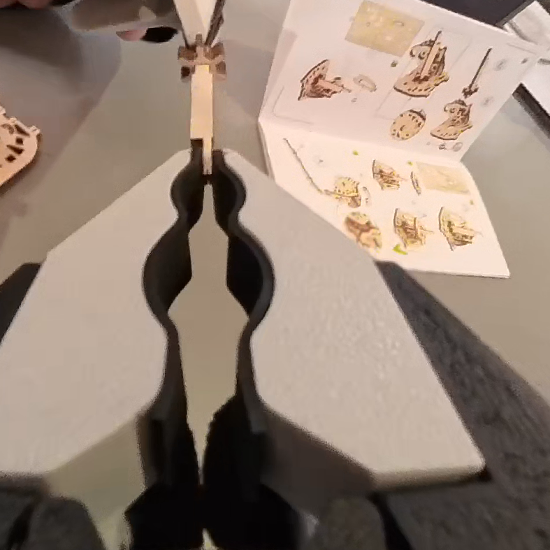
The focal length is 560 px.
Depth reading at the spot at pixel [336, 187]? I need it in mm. The scene depth at the spot at pixel [336, 187] is 323mm.
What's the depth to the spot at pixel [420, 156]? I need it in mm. Measured from the camera, the spot at pixel [420, 156] is 383mm away.
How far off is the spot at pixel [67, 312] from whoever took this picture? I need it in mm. The spot at pixel [67, 312] appears at a camera distance of 84mm.
